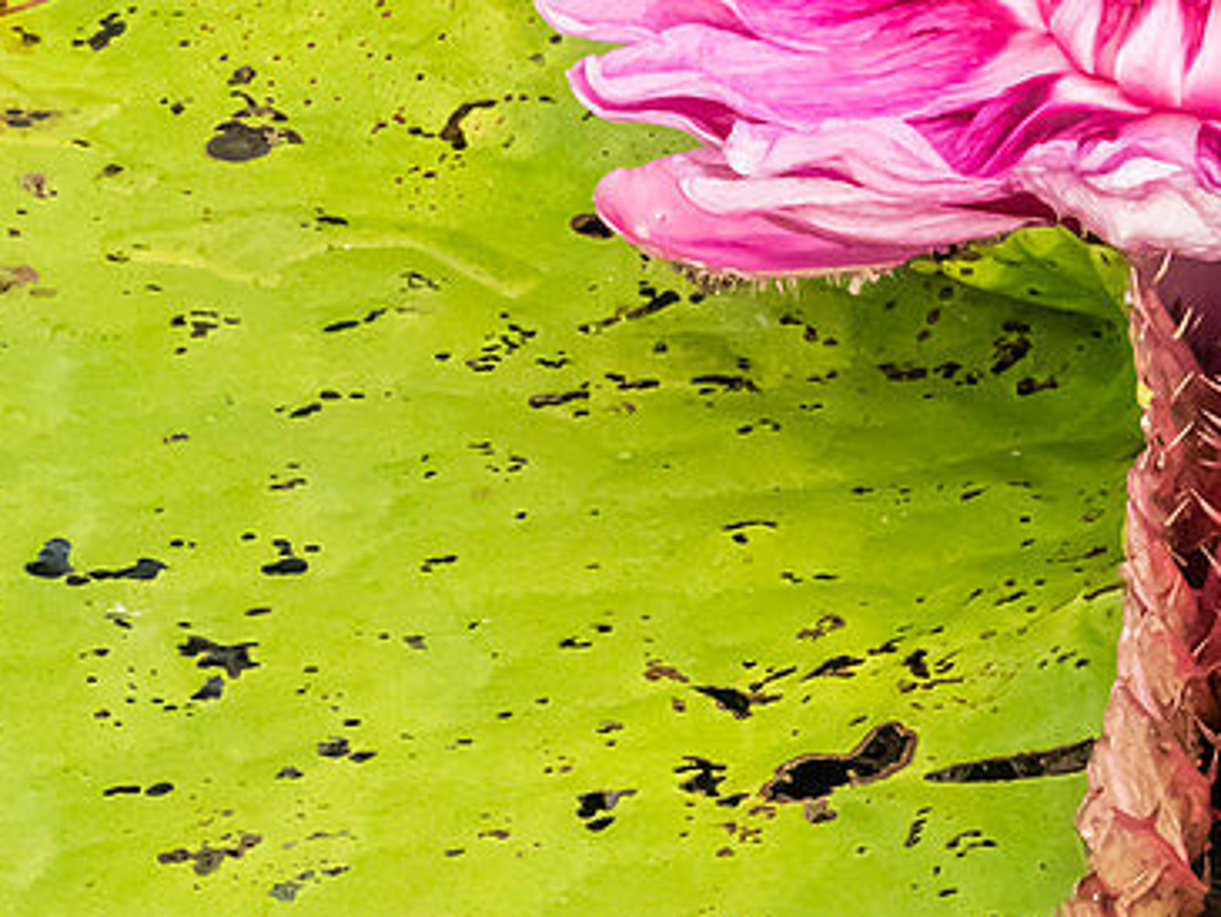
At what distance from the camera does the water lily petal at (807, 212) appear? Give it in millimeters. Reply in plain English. Seen from the camera, the water lily petal at (807, 212) lies at a depth of 1121 millimeters.
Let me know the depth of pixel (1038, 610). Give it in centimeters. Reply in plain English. Pixel (1038, 610) is at a depth of 118.6 centimeters.
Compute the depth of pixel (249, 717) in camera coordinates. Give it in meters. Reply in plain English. The depth of pixel (249, 717) is 1.161 meters.
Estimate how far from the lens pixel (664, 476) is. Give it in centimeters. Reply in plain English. Along the camera's viewing axis, pixel (664, 476) is 121.9 centimeters out.
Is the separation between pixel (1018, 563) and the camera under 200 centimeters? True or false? True.
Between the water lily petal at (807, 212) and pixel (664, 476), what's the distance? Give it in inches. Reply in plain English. The actual distance between the water lily petal at (807, 212) and pixel (664, 476) is close to 4.7 inches.
